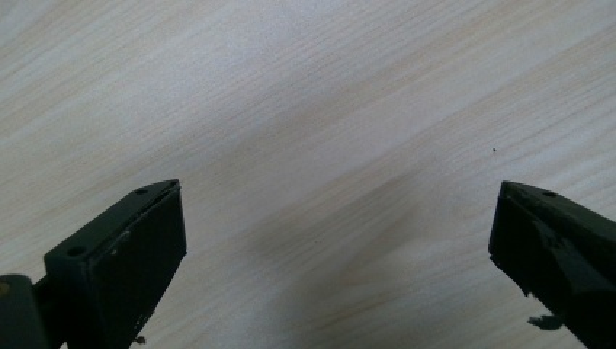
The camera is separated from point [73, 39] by 5.1 in.
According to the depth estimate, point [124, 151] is 5.1 in from the camera.
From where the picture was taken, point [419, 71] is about 4.9 in away.
